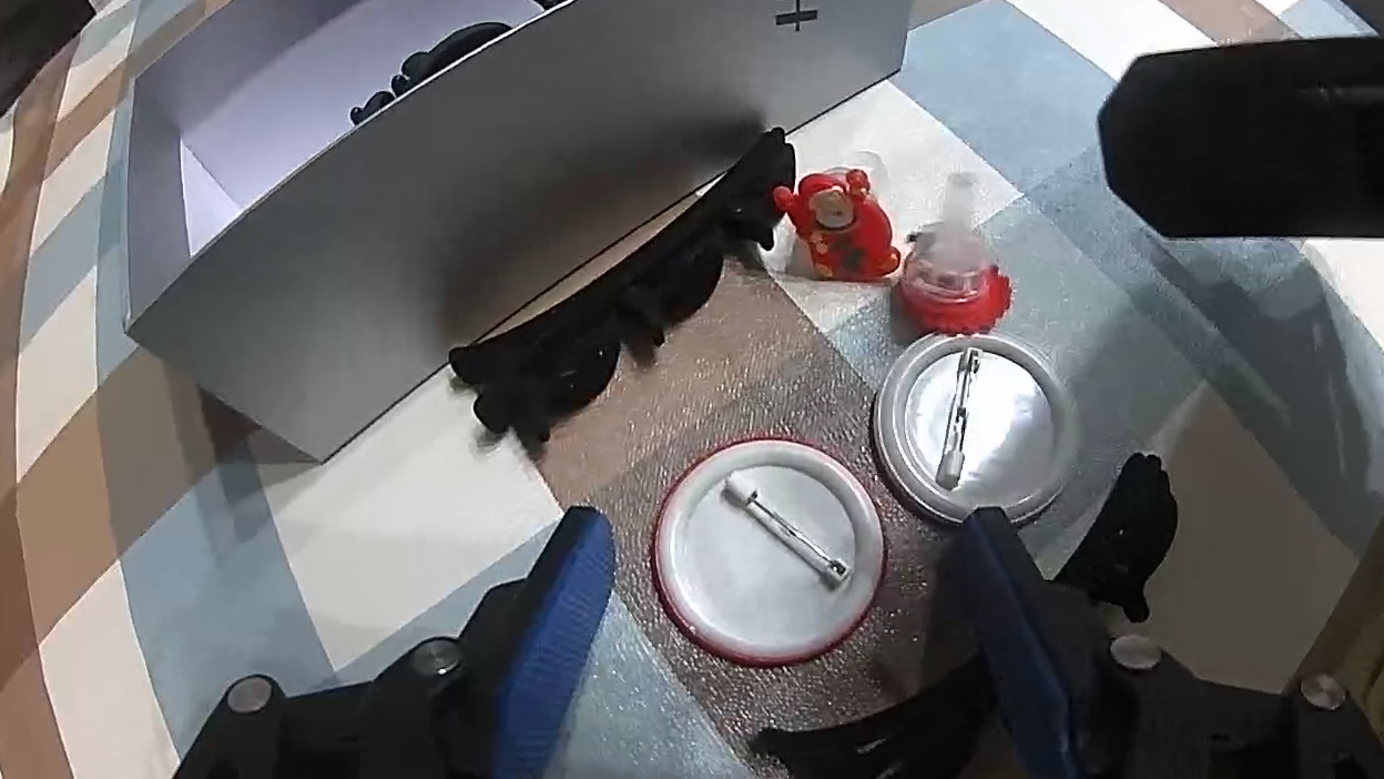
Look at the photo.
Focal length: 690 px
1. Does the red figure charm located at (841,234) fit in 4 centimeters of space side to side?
yes
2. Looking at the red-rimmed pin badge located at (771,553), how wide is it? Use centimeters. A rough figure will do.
4 centimeters
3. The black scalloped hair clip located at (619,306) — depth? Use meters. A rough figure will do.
0.13 meters
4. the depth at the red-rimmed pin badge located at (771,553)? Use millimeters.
120 millimeters
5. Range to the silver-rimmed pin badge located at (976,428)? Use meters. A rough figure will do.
0.13 meters
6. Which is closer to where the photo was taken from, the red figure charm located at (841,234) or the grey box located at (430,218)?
the grey box
